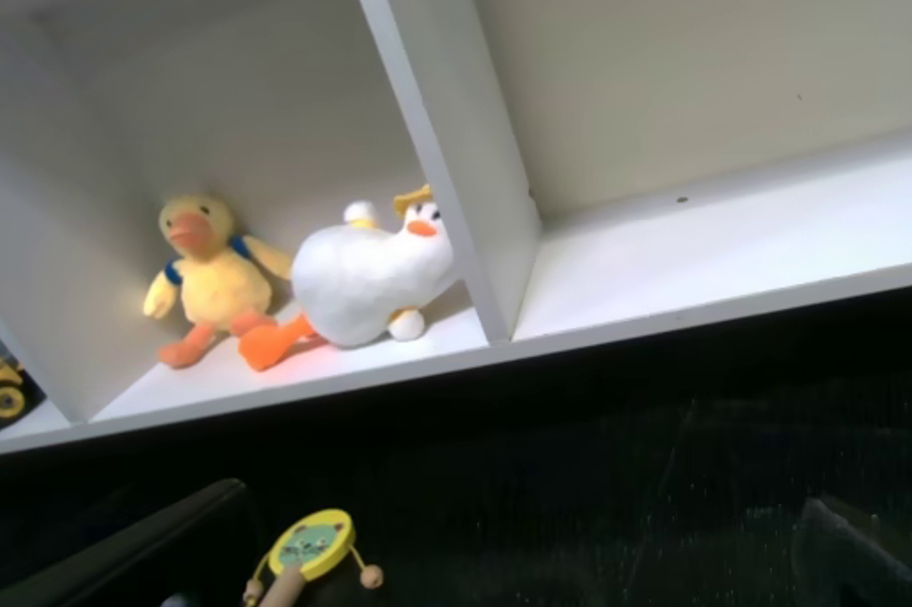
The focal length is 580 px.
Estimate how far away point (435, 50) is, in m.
0.299
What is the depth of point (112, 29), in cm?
42.0
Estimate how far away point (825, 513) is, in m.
0.091
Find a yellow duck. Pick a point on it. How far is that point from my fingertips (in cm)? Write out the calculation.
Where the fingertips would meet: at (534, 496), depth ~ 9.9 cm
Yellow duck: at (213, 274), depth ~ 44.5 cm
Forward = object depth - fingertip depth = 44.5 - 9.9 = 34.6 cm
Right of the fingertips ~ -24.6 cm
Down from the fingertips ~ -6.4 cm
Total distance = sqrt(forward**2 + right**2 + down**2) = sqrt(34.6**2 + (-24.6)**2 + (-6.4)**2) = 42.9 cm
